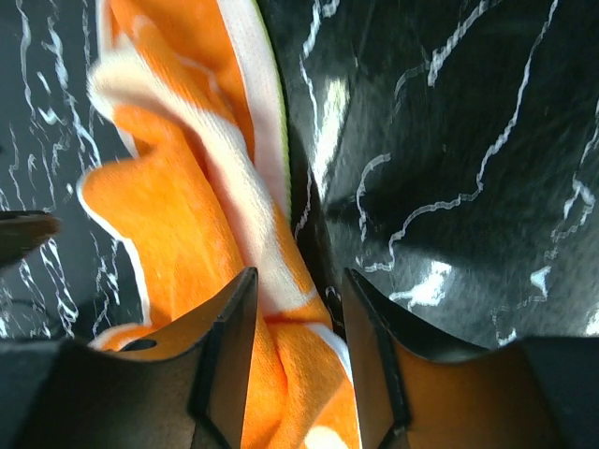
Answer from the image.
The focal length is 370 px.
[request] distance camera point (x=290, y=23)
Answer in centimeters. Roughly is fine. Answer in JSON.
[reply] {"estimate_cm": 14}
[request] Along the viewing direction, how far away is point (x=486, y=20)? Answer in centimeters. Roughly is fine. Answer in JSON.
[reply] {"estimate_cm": 12}
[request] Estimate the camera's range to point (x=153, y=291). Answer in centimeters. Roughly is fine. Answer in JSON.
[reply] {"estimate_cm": 25}
